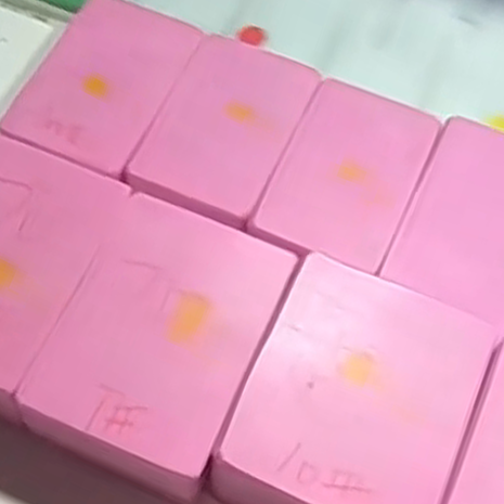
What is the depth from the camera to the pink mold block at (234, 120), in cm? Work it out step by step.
Edges: (262, 49), (180, 206)
Real size across the view ≈ 5.9 cm
Size in pixels = √((262 − 180)² + (206 − 49)²) = 177 px
Focal length ≈ 850 px
Depth = focal length × real size ÷ size in pixels = 850 × 5.9 ÷ 177 = 28.3 cm
